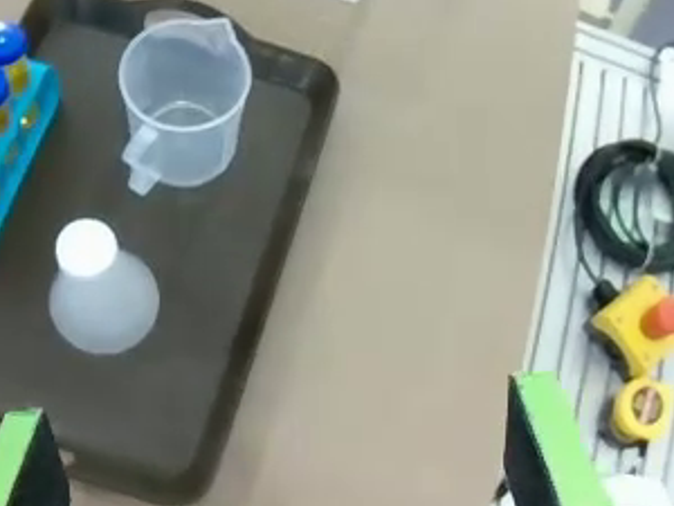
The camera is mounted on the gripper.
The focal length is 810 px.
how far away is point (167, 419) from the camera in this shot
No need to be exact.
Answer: 24 inches
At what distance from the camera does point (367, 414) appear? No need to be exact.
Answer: 25 inches
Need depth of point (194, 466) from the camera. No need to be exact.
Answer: 23 inches
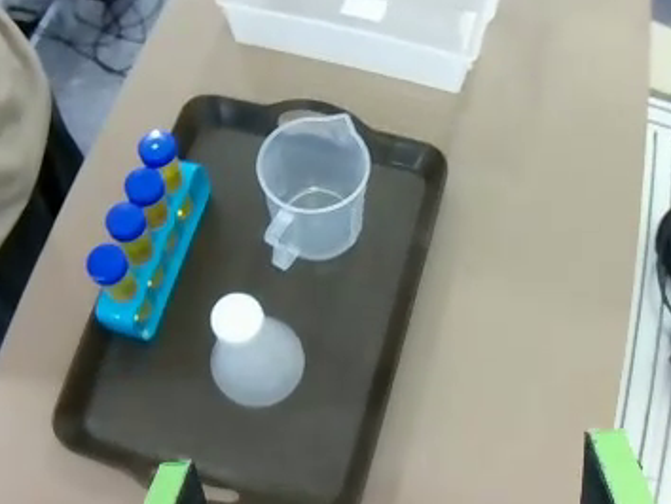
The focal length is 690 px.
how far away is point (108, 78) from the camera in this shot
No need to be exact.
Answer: 76 inches
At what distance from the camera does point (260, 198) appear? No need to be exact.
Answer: 27 inches
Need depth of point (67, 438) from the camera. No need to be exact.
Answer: 23 inches
